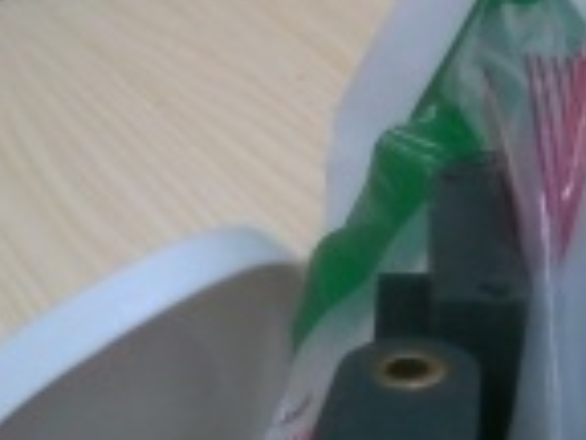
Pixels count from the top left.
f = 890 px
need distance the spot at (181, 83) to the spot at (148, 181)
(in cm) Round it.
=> 7 cm
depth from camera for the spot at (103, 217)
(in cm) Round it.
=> 40 cm
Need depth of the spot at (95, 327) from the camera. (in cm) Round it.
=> 13 cm
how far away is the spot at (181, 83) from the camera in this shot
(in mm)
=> 455 mm
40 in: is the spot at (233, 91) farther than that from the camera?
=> No
